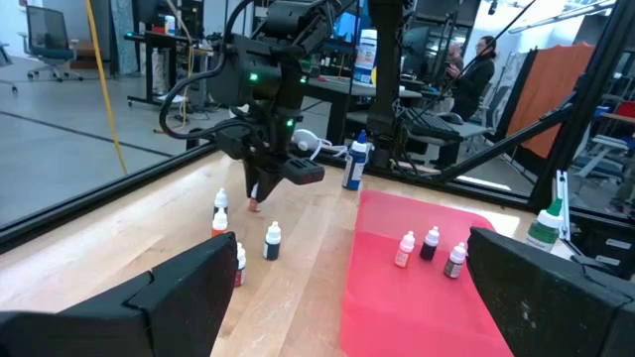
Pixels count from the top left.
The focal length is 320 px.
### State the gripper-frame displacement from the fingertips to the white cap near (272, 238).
Left: 6.7 cm, down: 13.6 cm, forward: 23.6 cm

